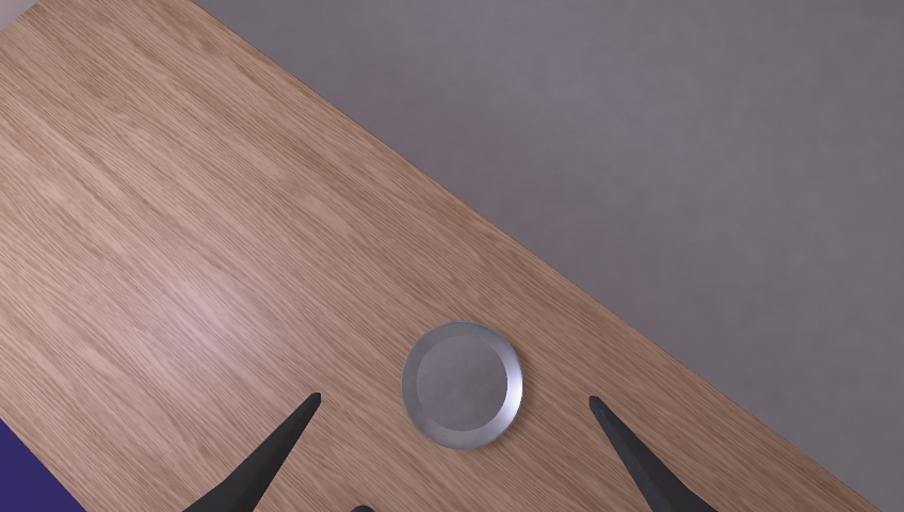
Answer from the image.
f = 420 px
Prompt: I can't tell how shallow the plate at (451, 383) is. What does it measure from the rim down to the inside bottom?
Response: 0.8 cm

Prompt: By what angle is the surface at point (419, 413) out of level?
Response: 24°

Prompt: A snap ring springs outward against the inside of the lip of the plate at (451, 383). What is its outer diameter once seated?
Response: 13.5 cm

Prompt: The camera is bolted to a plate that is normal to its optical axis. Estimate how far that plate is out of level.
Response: 14°

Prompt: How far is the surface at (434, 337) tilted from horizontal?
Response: 26°

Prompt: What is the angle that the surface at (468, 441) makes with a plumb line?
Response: 62°

